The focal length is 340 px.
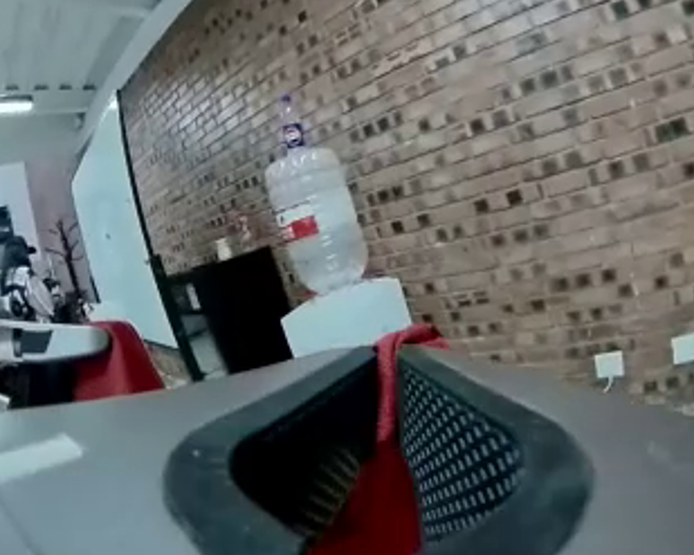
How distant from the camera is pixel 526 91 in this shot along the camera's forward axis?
772mm

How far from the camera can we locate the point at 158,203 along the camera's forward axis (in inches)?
85.19

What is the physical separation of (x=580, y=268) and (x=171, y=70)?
88.79 inches

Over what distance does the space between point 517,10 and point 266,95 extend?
3.475 feet

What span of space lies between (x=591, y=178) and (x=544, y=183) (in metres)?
0.136

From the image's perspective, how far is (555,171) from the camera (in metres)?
0.818

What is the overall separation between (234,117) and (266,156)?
28.0 cm

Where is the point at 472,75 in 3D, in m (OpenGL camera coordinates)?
(0.370, 0.589, -0.837)

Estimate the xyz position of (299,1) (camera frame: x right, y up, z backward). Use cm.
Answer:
(-22.4, 106.7, -105.7)

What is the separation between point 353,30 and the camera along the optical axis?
0.987 meters

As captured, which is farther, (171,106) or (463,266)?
(171,106)

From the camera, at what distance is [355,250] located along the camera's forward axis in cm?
104.6

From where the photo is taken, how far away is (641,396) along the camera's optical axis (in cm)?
90.4

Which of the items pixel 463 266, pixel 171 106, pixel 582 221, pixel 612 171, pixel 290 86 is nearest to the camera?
pixel 612 171

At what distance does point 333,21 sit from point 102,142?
101.3 centimetres

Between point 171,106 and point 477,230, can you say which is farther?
point 171,106

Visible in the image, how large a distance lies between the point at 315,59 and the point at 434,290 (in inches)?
38.62

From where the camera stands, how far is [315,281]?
3.509 feet

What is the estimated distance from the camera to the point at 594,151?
73.7 centimetres

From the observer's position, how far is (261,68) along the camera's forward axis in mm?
1282

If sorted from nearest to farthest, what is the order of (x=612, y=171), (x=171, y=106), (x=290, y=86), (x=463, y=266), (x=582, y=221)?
(x=612, y=171), (x=582, y=221), (x=463, y=266), (x=290, y=86), (x=171, y=106)

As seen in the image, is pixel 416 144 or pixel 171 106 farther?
pixel 171 106

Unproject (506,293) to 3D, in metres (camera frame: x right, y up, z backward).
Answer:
(0.511, -0.068, -1.046)
